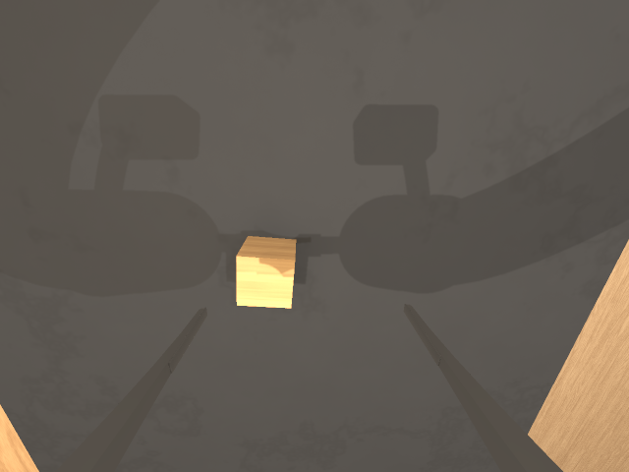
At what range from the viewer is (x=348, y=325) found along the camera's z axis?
0.818 ft

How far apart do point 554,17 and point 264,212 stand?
247 millimetres

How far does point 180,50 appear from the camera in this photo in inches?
6.40

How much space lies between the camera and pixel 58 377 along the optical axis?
9.94 inches

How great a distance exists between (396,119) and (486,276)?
17.4 centimetres

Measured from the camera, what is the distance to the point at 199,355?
0.25 metres

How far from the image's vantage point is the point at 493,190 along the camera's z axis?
208 mm

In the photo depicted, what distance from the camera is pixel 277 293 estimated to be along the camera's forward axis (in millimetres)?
183

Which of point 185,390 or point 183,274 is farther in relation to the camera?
point 185,390

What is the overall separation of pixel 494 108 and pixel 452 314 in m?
0.19

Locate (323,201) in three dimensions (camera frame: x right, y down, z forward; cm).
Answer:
(0.8, -2.9, 20.3)

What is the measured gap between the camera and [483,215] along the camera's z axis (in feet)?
0.71

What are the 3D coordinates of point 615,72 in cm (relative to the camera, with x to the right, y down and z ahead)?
(22.3, -12.1, 18.1)

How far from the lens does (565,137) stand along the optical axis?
195mm

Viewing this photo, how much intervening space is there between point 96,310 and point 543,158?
16.31 inches

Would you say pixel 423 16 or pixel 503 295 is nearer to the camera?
pixel 423 16

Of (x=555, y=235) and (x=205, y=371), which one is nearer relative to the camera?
(x=555, y=235)
